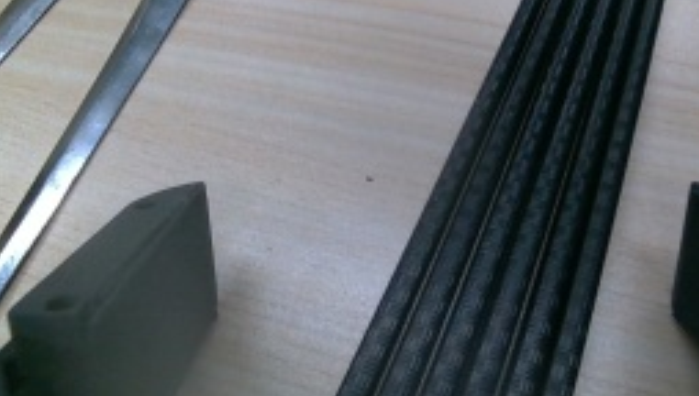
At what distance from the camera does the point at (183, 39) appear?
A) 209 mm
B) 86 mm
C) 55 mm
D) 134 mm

D) 134 mm

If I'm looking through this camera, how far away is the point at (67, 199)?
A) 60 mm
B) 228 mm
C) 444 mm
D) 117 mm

D) 117 mm

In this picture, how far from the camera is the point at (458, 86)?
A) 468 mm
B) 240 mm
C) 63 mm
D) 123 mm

D) 123 mm

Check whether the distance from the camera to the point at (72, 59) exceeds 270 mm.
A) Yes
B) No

B) No

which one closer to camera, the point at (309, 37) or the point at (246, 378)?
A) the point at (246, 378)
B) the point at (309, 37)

A) the point at (246, 378)

